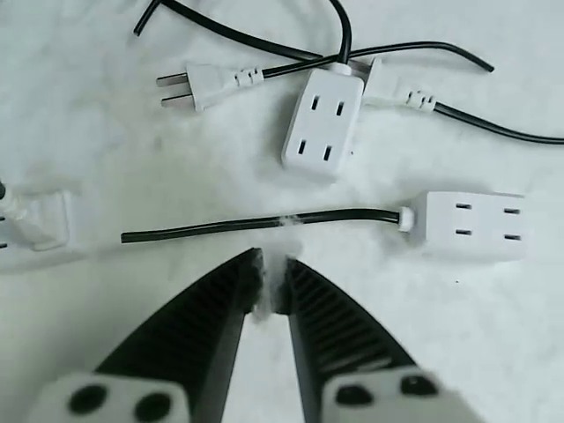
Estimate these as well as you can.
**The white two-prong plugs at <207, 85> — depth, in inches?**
About 7.9 inches.

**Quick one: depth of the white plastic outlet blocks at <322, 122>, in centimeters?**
About 18.2 centimeters.

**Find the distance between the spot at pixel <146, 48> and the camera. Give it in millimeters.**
About 212 millimeters.

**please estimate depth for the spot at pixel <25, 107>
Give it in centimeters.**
About 20.1 centimeters.

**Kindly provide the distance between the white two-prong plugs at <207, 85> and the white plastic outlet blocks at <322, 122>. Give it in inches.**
About 2.5 inches.

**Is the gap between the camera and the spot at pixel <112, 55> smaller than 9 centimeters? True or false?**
False.

